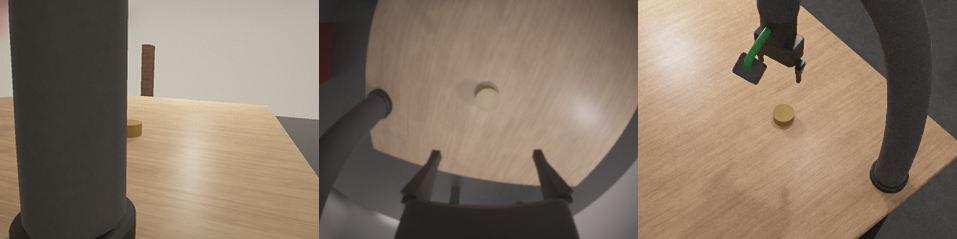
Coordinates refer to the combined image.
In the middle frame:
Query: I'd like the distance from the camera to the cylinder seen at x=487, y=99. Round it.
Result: 30 centimetres
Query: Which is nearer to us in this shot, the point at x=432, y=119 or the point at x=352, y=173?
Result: the point at x=432, y=119
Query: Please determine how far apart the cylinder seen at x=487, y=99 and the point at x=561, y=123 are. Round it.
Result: 25 centimetres
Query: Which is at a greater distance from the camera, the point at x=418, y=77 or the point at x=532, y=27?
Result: the point at x=418, y=77
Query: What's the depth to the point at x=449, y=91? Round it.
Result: 32 centimetres
